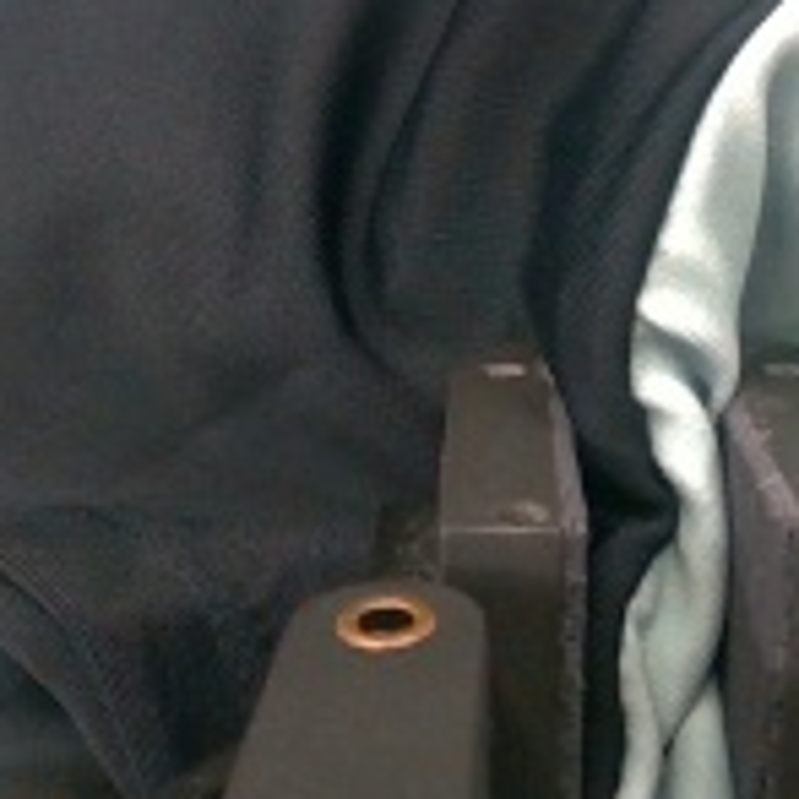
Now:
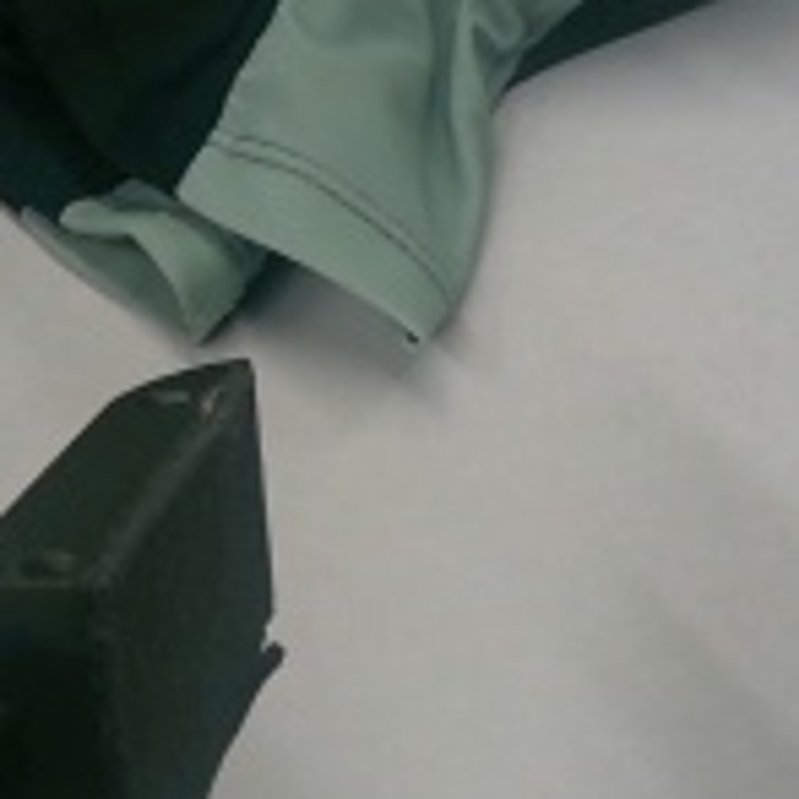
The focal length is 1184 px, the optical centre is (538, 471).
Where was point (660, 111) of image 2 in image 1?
out of view
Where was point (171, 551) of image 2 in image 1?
on the gripper
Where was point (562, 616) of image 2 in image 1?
out of view
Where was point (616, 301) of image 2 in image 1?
out of view
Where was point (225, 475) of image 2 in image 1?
on the gripper
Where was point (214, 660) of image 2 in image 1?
on the gripper
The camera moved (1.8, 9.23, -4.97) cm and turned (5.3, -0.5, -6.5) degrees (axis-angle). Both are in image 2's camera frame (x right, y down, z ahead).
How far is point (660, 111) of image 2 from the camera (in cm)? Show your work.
Same point in image 1: out of view, so can't triangulate
Depth: about 22.3 cm
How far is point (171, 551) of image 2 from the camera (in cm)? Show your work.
Same point in image 1: it moves with the camera, so can't triangulate
Depth: about 8.3 cm
